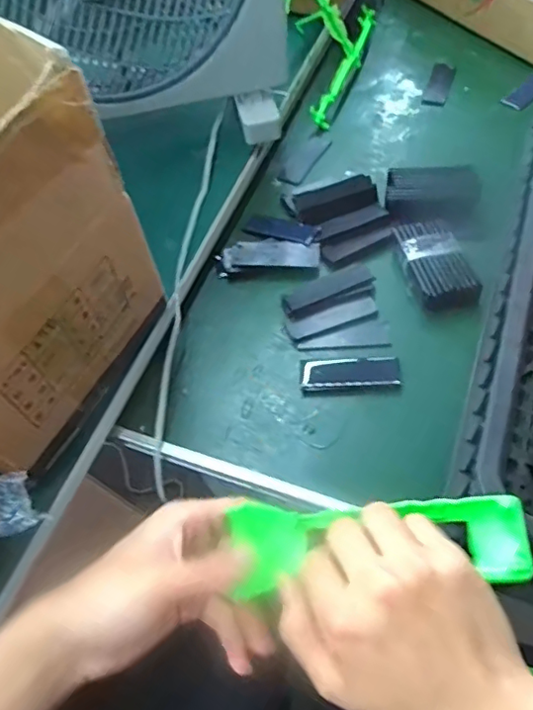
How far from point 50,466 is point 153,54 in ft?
1.474

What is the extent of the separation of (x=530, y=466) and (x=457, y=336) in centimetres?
13.8

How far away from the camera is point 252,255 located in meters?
0.619

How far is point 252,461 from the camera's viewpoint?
1.666 ft

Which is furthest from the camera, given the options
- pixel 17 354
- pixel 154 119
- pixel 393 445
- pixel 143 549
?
pixel 154 119

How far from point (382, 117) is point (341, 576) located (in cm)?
64.7

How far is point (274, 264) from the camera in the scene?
617 millimetres

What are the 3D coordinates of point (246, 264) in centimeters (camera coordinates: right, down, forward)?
(-2.1, -9.9, 61.7)

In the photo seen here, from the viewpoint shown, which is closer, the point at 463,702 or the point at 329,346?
the point at 463,702

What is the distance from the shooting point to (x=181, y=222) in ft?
2.038

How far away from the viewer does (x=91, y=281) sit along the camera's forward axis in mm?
426

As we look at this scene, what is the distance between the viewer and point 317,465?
496 mm

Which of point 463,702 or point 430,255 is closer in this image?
point 463,702

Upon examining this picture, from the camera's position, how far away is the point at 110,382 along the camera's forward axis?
51.1cm

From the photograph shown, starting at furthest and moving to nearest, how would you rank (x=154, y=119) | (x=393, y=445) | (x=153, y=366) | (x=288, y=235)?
1. (x=154, y=119)
2. (x=288, y=235)
3. (x=153, y=366)
4. (x=393, y=445)

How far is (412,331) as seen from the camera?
1.825ft

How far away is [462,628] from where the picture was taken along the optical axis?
0.252 meters

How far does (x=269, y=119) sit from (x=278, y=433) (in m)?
0.399

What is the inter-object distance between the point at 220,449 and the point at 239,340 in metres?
0.112

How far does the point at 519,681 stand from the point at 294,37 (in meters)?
0.832

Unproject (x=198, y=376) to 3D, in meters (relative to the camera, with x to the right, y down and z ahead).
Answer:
(-0.065, 0.020, 0.544)

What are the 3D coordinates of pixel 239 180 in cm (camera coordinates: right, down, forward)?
(-3.1, -20.5, 66.4)

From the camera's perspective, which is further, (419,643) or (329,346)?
(329,346)
